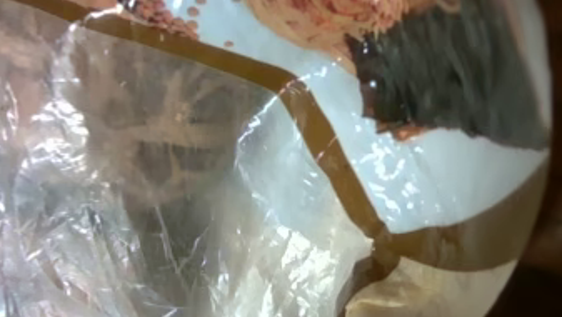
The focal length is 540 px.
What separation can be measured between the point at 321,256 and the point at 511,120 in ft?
0.127

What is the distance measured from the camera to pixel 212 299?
10.9cm

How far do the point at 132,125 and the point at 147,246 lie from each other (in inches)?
0.99

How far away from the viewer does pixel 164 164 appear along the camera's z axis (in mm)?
109

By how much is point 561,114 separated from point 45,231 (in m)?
0.116

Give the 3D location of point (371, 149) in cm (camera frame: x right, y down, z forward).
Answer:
(1.4, -0.1, 8.1)

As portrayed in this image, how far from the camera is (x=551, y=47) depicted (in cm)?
6.3

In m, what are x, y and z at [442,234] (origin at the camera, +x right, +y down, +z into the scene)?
(0.024, 0.011, 0.076)

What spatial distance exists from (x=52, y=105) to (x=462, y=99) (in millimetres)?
90

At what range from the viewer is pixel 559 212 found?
0.066 meters

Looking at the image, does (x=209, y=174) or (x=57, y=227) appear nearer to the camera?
(x=209, y=174)

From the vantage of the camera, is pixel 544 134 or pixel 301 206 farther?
pixel 301 206

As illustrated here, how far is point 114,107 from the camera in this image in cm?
11.3

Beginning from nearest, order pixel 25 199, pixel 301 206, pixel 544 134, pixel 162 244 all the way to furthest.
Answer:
pixel 544 134, pixel 301 206, pixel 162 244, pixel 25 199

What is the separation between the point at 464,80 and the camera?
7.0 cm

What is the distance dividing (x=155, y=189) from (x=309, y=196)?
0.037 m

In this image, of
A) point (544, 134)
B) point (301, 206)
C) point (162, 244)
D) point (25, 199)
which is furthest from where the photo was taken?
point (25, 199)

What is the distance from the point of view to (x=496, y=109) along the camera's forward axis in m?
0.068

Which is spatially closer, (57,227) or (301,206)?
(301,206)

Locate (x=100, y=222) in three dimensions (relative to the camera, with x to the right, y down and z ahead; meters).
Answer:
(-0.038, 0.014, 0.122)

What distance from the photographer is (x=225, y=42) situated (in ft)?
0.305

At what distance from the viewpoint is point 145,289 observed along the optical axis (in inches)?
4.67
